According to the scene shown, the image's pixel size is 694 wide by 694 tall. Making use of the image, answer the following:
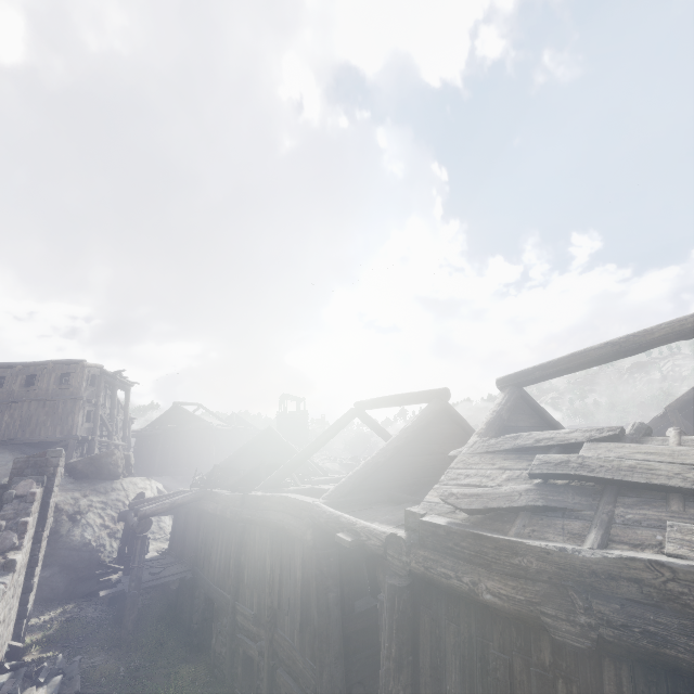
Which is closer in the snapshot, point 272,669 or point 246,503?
point 272,669

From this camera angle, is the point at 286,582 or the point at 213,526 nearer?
the point at 286,582

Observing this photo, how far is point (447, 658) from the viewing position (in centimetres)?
461

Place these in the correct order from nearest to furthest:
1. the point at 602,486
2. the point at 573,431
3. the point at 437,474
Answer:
the point at 602,486 < the point at 573,431 < the point at 437,474

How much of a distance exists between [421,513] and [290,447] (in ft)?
53.7

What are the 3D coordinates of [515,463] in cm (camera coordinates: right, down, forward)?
(278, 192, 572)

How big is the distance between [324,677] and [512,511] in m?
4.98

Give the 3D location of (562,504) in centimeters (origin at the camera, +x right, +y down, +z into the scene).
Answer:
(270, 198, 436)

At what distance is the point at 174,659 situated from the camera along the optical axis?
11320mm

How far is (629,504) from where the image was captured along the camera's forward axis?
13.0 ft

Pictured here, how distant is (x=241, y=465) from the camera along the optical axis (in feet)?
67.4

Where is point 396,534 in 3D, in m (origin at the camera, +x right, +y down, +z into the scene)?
(0.85, 3.23, 5.99)

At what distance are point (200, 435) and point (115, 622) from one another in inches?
1093

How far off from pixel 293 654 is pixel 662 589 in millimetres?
7277

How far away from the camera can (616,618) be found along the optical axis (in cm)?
322

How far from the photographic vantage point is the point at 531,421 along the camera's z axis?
29.7ft

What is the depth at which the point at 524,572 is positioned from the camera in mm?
4004

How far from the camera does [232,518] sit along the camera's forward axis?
37.8ft

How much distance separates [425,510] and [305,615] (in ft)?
13.1

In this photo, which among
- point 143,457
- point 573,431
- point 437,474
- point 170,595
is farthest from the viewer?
point 143,457

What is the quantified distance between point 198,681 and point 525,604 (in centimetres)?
1105

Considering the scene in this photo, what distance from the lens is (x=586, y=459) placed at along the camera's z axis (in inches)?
185

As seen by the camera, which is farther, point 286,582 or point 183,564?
point 183,564
